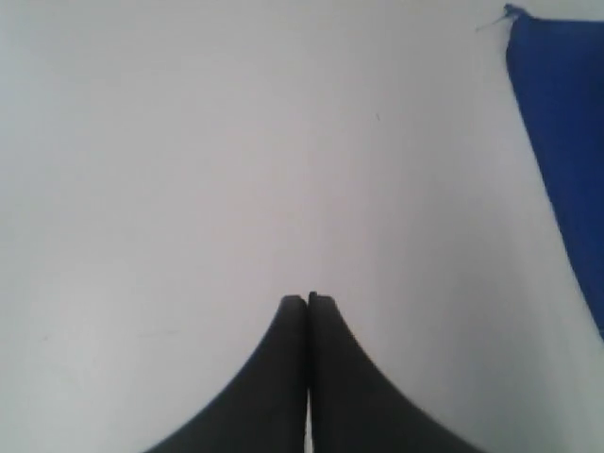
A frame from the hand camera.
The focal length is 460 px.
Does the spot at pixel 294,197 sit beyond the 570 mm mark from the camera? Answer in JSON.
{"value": false}
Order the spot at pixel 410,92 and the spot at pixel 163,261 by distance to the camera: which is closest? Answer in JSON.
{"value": "spot at pixel 163,261"}
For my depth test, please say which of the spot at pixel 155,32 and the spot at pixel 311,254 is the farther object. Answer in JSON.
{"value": "spot at pixel 155,32"}
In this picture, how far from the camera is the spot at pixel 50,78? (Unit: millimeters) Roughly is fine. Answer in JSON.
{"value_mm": 371}
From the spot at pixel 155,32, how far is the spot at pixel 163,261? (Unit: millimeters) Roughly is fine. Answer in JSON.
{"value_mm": 207}
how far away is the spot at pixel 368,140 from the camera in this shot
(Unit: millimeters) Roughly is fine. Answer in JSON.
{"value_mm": 375}
